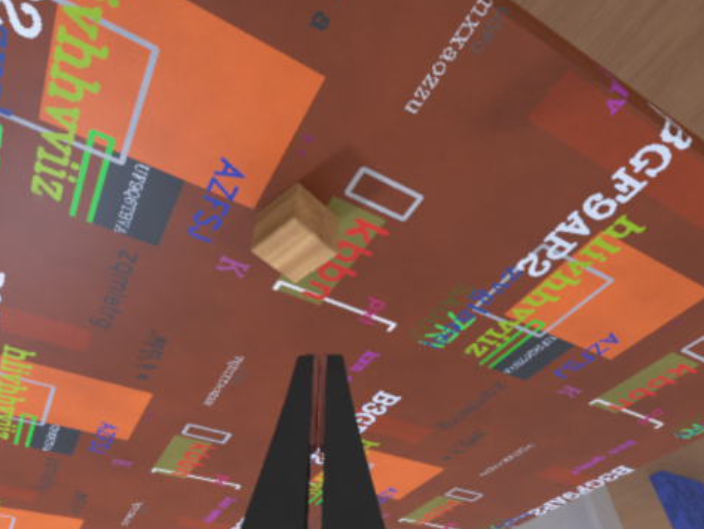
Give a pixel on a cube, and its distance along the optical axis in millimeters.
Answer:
(296, 234), 168 millimeters

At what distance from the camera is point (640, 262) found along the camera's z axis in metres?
0.21

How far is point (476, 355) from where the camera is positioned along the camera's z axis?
25.4 cm

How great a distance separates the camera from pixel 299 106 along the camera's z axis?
0.527 ft

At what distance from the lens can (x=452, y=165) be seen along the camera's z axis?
177 mm

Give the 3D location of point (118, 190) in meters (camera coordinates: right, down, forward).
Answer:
(-0.085, -0.027, 0.181)

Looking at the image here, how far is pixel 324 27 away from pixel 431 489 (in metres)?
0.33

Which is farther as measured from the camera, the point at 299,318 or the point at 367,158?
the point at 299,318

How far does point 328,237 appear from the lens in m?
0.18

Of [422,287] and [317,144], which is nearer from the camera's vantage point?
[317,144]

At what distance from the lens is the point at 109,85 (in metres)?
0.15

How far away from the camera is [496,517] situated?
15.96 inches

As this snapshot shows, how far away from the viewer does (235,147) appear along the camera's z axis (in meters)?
0.17

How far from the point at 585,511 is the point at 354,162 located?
2429mm

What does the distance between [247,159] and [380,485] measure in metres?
0.27

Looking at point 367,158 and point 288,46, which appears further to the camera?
point 367,158

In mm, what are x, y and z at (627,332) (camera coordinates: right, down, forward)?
(136, 33, 244)

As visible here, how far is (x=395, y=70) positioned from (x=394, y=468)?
0.27 metres
